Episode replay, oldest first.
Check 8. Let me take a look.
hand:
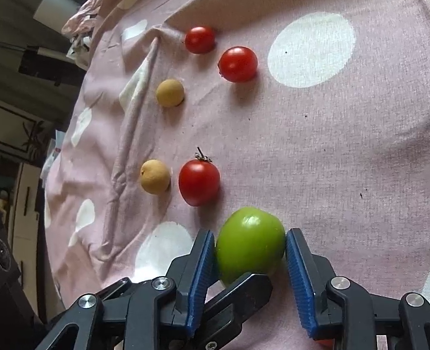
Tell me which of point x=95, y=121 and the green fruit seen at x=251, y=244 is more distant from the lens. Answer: point x=95, y=121
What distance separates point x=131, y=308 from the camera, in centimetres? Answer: 6.8
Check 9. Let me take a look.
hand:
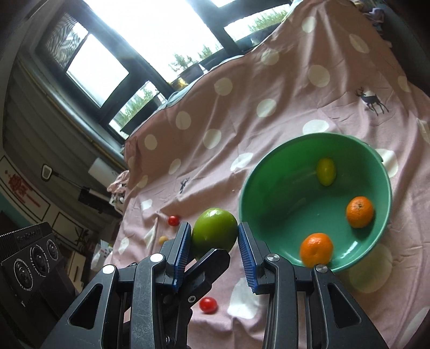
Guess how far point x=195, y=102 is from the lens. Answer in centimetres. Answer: 55.7
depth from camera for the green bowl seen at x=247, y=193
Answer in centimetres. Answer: 24.0
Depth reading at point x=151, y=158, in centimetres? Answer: 69.7
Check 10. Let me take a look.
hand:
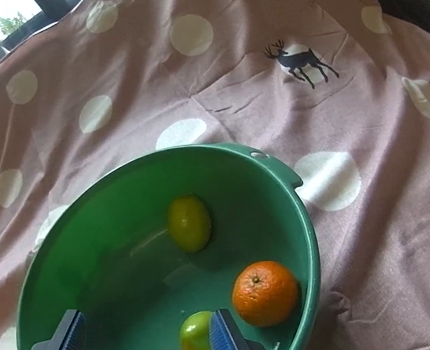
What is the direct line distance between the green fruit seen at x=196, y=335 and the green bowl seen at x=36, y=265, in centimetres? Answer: 13.7
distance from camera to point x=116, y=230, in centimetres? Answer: 24.7
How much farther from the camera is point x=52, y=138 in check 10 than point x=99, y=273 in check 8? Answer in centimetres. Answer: 25.1
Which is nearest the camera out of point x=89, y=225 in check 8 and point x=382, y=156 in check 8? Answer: point x=382, y=156 in check 8
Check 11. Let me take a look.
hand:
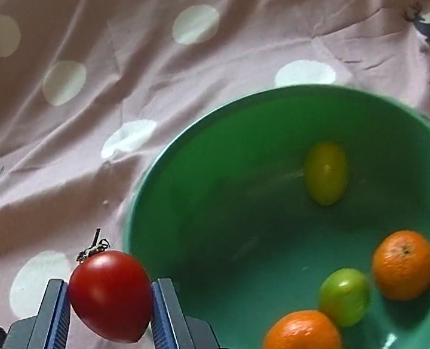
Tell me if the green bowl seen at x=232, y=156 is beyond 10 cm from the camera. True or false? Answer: true
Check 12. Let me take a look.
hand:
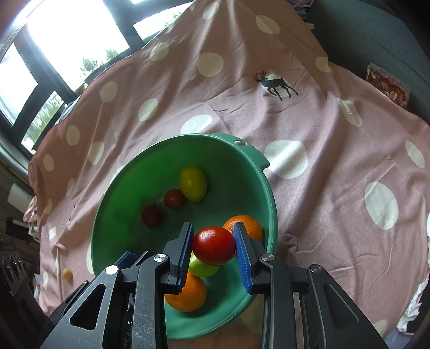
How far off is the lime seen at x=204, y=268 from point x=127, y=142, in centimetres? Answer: 36.2
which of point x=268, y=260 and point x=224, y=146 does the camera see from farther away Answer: point x=224, y=146
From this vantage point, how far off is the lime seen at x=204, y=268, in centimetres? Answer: 14.1
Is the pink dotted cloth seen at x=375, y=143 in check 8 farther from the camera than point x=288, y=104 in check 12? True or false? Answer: false
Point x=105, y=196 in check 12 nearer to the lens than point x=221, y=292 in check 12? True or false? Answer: false
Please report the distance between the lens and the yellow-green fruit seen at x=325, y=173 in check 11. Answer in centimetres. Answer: 26.0
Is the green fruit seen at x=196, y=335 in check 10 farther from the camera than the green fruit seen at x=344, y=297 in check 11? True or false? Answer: false
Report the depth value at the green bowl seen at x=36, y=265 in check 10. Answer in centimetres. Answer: 19.3
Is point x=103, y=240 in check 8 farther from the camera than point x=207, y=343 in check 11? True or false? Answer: true
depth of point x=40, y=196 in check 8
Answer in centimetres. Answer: 171.7
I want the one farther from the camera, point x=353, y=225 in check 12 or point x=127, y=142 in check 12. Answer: point x=127, y=142 in check 12
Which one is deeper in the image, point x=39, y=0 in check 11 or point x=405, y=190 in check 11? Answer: point x=39, y=0 in check 11
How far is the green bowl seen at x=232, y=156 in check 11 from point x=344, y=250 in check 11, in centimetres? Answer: 10.8
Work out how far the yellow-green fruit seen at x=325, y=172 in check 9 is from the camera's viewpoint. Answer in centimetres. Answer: 21.9
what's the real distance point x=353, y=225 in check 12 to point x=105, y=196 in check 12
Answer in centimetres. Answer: 30.7
